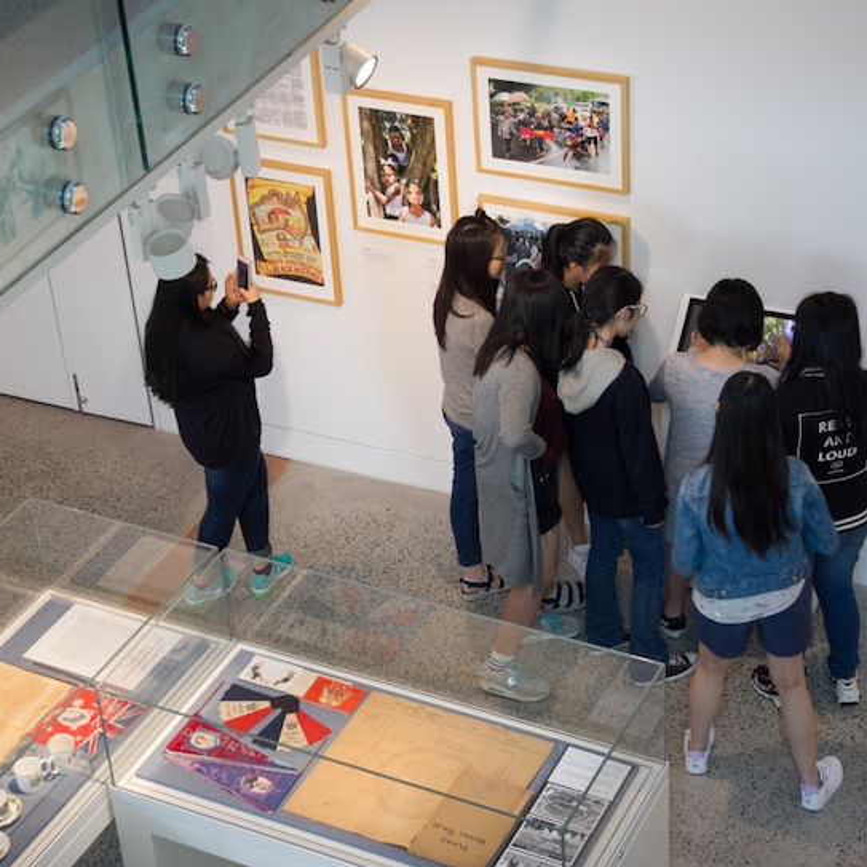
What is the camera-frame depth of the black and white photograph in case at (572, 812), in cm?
422.1
